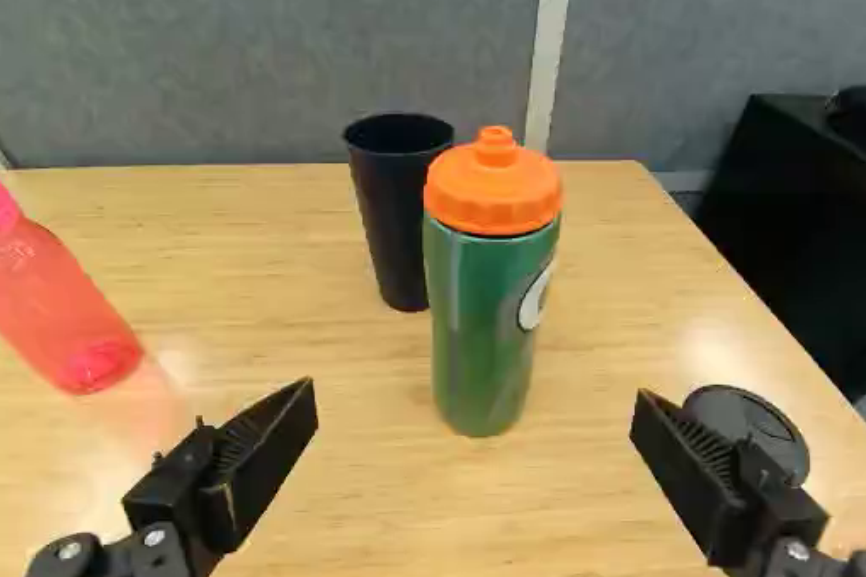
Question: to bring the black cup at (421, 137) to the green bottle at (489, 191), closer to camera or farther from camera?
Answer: closer

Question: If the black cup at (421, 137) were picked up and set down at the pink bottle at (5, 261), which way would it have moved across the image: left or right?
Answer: left

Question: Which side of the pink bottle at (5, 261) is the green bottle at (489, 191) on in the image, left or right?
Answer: right

